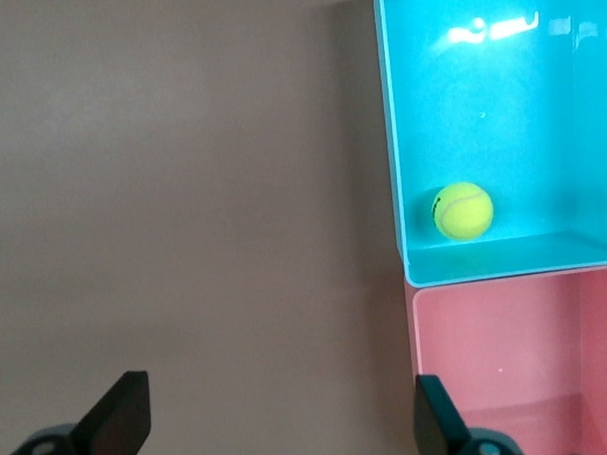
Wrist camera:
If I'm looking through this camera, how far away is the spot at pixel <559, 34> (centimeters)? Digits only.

49.0

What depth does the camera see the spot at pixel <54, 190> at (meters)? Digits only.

0.541

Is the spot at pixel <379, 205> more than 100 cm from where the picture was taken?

No.

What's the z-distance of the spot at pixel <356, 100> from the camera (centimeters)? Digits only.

50.9

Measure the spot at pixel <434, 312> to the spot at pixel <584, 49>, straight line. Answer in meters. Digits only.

0.343

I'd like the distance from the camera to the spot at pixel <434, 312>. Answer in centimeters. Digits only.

56.2

